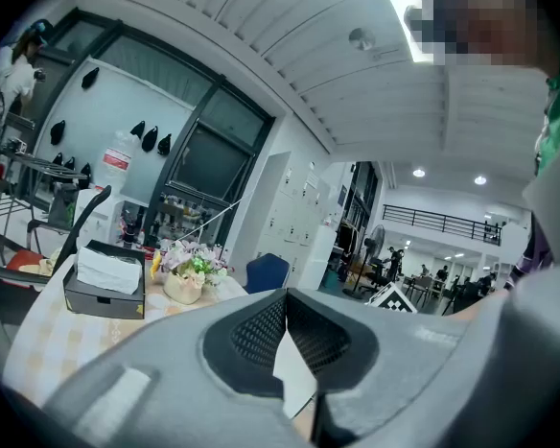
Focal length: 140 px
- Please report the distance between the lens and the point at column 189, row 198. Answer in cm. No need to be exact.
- 151 centimetres
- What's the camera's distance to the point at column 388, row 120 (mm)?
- 1438 millimetres
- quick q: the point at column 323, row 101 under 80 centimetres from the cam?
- no
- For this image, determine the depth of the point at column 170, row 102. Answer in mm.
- 1104 millimetres
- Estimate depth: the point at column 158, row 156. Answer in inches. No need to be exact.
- 48 inches
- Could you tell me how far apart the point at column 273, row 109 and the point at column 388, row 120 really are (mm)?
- 1647 millimetres
